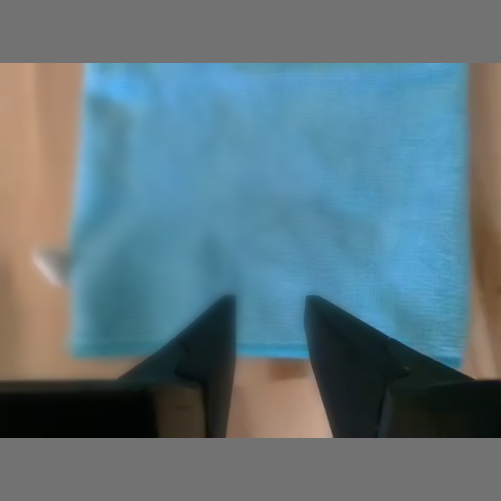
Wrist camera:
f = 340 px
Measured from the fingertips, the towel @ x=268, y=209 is 7.6 cm away.
